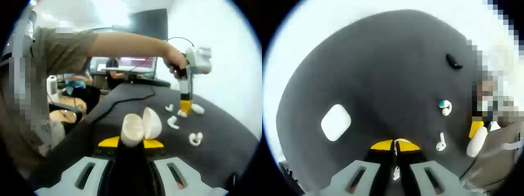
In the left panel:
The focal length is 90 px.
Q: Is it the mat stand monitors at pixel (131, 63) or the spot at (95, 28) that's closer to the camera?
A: Pretty sure it's the mat stand monitors at pixel (131, 63).
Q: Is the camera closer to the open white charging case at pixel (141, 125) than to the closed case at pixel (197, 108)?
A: yes
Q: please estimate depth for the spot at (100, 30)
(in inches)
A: About 85.2 inches from the camera.
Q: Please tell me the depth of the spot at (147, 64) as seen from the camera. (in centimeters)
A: Approximately 69.9 centimeters.
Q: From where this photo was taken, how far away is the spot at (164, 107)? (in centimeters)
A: About 27.3 centimeters from the camera.
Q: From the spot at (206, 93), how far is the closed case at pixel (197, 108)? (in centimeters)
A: 46.7 centimeters or so.
